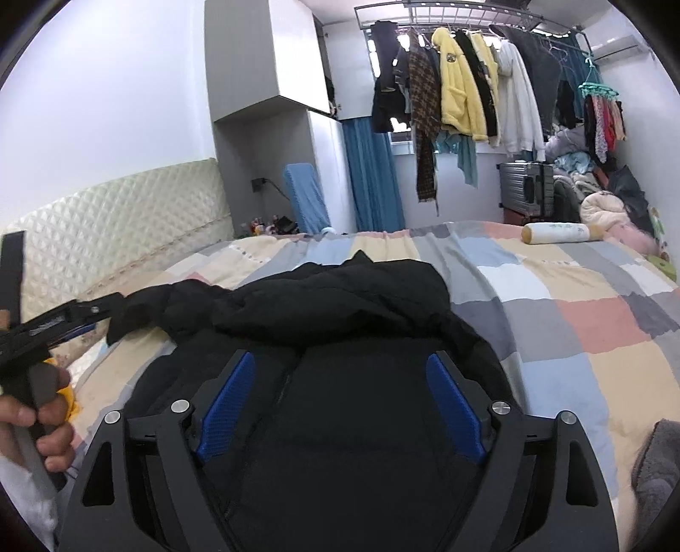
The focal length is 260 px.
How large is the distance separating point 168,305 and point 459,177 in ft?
7.40

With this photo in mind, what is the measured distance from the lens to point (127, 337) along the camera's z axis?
49.9 cm

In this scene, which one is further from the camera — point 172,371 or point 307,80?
point 307,80

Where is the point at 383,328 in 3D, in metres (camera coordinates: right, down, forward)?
(0.065, 0.064, 0.361)

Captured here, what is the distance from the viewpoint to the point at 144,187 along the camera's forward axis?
791mm

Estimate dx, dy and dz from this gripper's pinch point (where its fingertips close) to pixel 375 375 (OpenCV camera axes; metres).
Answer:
(0.045, 0.077, 0.173)

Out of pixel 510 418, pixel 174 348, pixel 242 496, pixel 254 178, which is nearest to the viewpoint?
pixel 510 418

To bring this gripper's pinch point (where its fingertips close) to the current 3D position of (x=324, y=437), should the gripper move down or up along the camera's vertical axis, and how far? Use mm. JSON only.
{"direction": "down", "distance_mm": 115}

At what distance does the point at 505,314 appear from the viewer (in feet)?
1.31

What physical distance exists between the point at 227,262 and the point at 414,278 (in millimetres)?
682

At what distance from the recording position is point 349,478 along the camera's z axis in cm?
17.9

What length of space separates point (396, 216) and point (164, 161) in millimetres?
1806

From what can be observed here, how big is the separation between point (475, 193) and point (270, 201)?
1711 mm

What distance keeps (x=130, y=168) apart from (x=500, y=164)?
2508 mm

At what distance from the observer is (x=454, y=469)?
0.564 ft

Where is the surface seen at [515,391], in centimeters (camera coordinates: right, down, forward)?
(22.6, 13.8, 25.6)

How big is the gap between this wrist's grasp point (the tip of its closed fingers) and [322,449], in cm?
14.7

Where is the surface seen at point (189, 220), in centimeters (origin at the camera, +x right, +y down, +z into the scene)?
(-67.6, -28.3, 102.8)

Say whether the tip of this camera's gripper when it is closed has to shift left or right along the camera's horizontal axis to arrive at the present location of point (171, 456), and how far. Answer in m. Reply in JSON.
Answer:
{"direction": "left", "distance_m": 0.047}

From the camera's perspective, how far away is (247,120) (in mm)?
1296

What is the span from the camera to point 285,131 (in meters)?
1.39

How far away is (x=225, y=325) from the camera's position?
1.389ft

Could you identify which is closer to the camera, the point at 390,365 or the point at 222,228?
the point at 390,365

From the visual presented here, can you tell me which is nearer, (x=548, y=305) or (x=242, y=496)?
(x=242, y=496)

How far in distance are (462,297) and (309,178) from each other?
1128 millimetres

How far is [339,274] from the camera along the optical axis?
436mm

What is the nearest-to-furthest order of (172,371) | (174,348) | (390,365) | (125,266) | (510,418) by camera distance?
(510,418) < (390,365) < (172,371) < (174,348) < (125,266)
